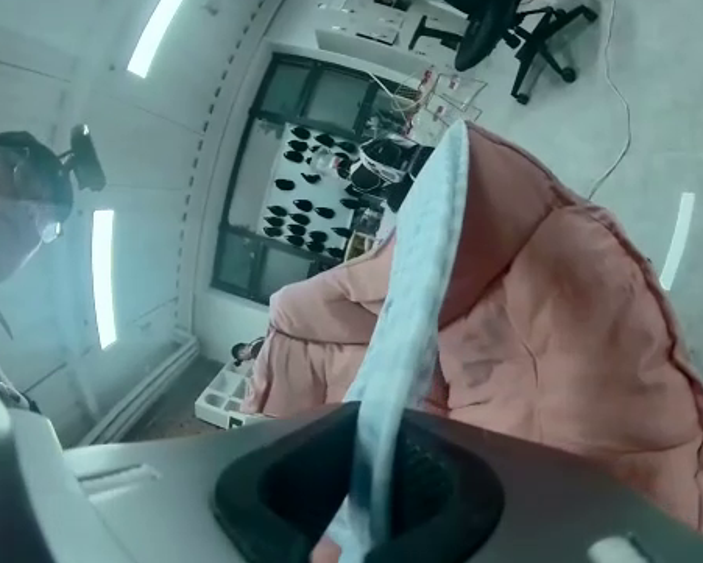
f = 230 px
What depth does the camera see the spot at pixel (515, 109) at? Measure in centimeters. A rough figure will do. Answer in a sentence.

Along the camera's viewing axis, the spot at pixel (515, 109) is 106 centimeters out.

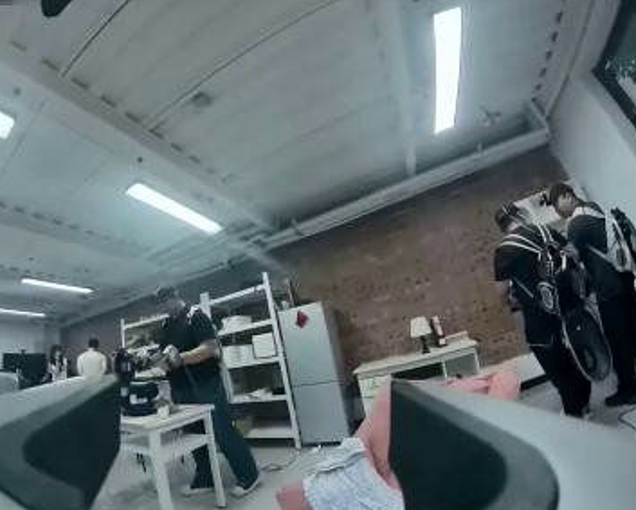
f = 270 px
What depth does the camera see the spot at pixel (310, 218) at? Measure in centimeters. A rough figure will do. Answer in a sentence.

Along the camera's viewing axis, the spot at pixel (310, 218) is 348 centimeters out.

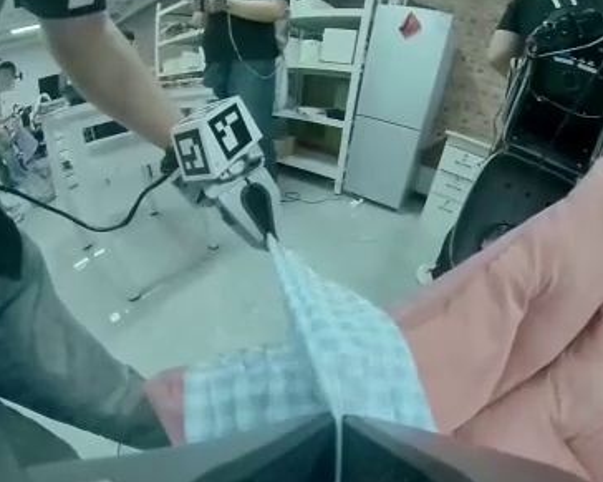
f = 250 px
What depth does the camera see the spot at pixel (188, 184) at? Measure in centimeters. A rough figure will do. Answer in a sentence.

Along the camera's viewing axis, the spot at pixel (188, 184) is 33 centimeters out.

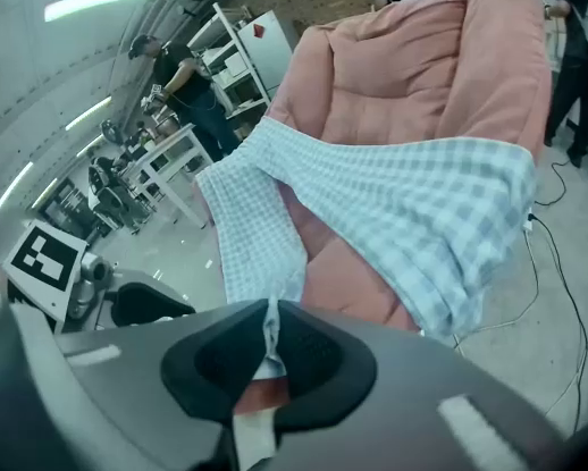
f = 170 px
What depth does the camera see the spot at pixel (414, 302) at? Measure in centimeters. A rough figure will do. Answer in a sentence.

Along the camera's viewing axis, the spot at pixel (414, 302) is 10 centimeters out.

